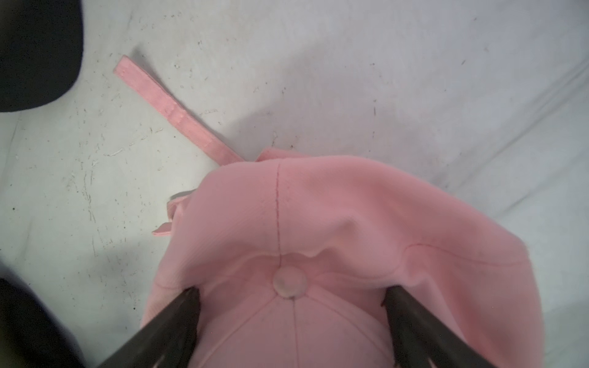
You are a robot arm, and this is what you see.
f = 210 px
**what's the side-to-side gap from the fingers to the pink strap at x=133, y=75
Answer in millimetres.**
left: 133mm

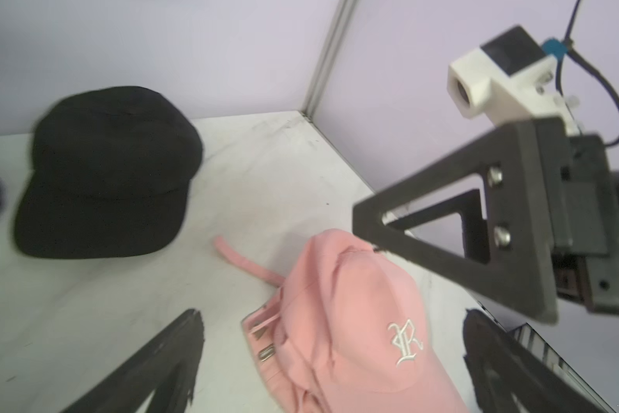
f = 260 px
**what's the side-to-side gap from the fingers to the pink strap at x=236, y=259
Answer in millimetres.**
left: 148mm

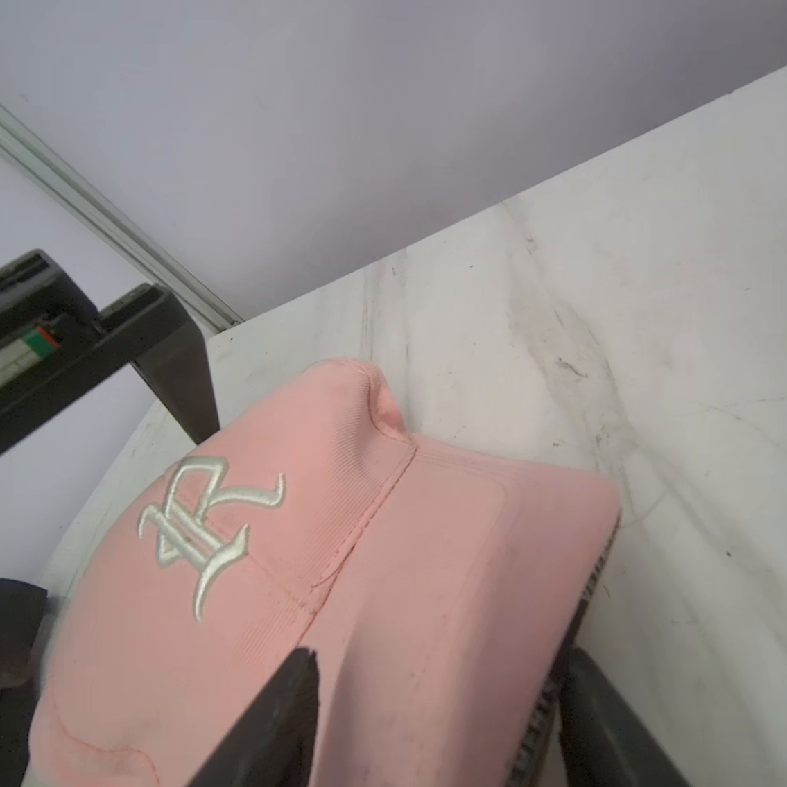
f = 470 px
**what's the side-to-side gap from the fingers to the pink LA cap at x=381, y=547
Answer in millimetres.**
left: 23mm

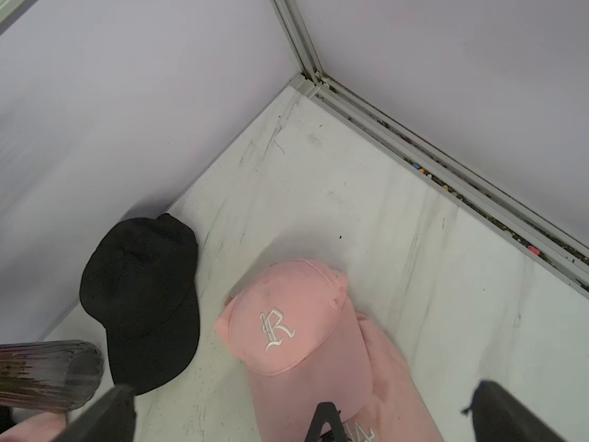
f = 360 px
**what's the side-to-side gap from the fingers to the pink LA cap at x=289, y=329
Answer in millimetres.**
left: 14mm

